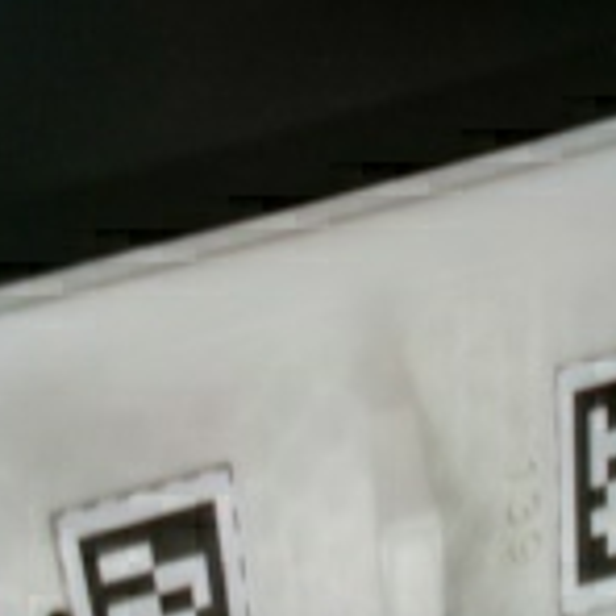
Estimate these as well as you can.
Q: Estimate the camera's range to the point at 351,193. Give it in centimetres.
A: The camera is 10.4 centimetres from the point at 351,193.
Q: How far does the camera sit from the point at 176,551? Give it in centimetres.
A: 10.1 centimetres from the camera.
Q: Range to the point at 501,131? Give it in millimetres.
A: It's 102 millimetres away.
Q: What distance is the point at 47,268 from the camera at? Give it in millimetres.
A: 107 millimetres.
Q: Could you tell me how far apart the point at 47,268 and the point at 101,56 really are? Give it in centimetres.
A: That's roughly 2.1 centimetres.
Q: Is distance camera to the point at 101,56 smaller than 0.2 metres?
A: yes
